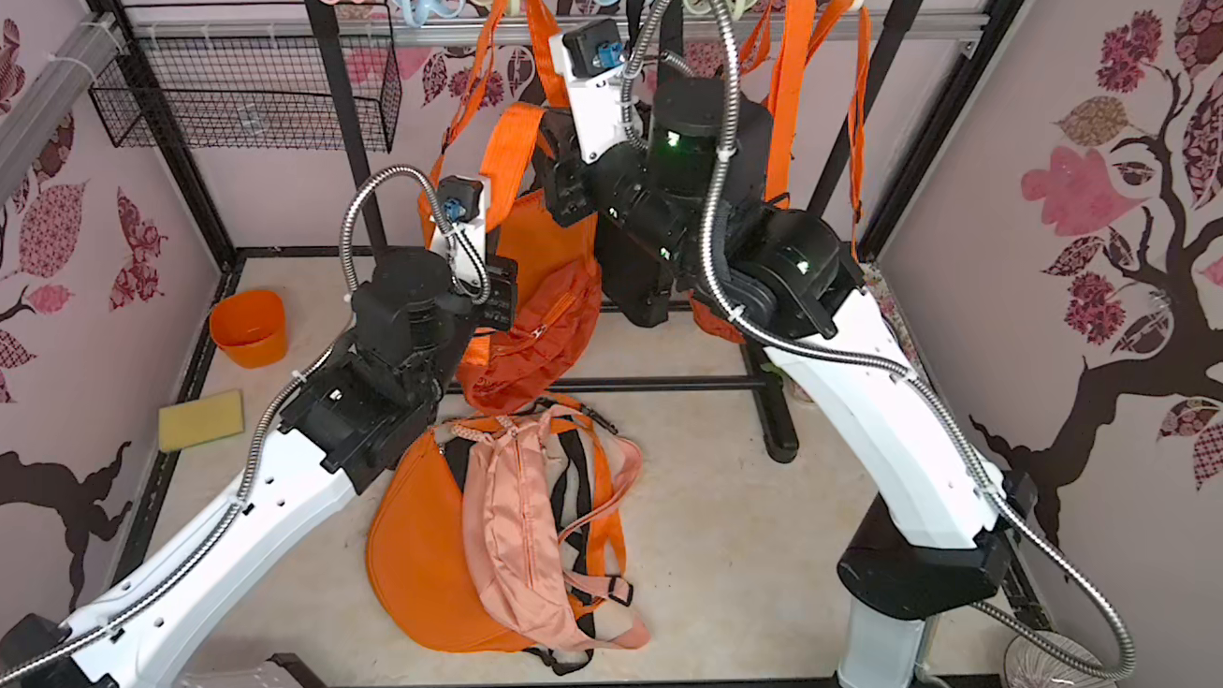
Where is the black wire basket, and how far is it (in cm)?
(338, 92), 71.6 cm
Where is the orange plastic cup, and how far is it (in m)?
(241, 321), 1.126 m
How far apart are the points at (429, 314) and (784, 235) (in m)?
0.24
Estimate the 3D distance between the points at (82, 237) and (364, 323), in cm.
60.4
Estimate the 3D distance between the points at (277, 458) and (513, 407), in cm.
40.9
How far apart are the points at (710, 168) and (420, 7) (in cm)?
38.1
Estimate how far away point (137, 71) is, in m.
0.95
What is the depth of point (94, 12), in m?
0.88
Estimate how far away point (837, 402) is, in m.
0.44
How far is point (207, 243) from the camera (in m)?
1.20
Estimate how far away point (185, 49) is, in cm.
93.5
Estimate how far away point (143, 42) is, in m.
0.93
